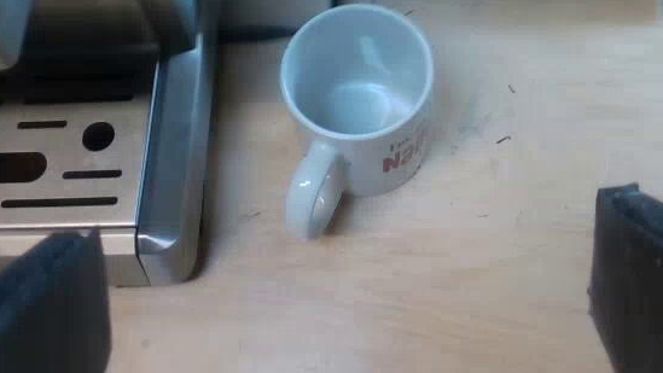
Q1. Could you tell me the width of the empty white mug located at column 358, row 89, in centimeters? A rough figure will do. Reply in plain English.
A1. Width-wise, the empty white mug located at column 358, row 89 comes in at 7 cm.

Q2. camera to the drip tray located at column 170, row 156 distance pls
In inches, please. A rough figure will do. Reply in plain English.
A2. Seen from the camera, the drip tray located at column 170, row 156 lies at a depth of 17 in.

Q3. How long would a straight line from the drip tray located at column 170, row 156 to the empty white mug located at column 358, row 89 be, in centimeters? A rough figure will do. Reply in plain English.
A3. Measured in 3D, the distance from the drip tray located at column 170, row 156 to the empty white mug located at column 358, row 89 is 12 cm.

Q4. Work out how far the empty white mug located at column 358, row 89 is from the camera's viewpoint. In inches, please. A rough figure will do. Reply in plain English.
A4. The empty white mug located at column 358, row 89 sits 18 in from the camera.

